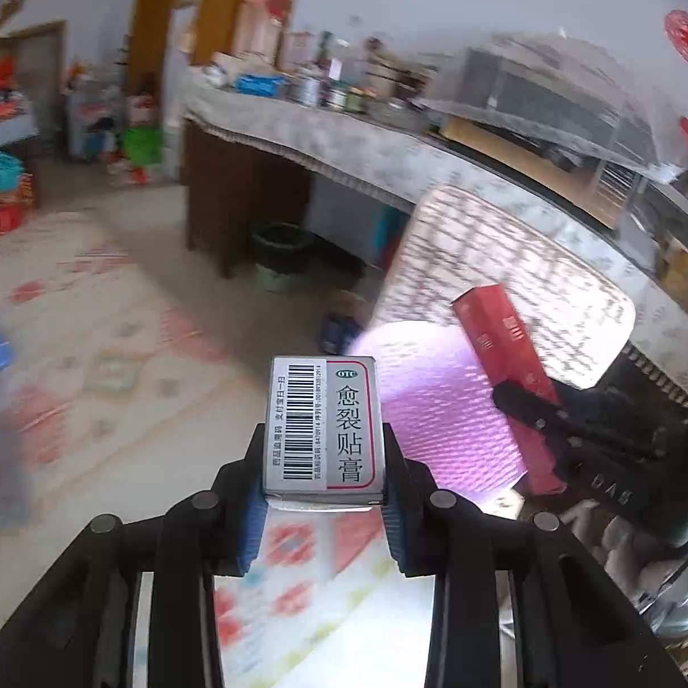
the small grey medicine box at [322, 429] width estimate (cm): 3.5
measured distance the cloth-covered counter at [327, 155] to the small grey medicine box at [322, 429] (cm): 102.2
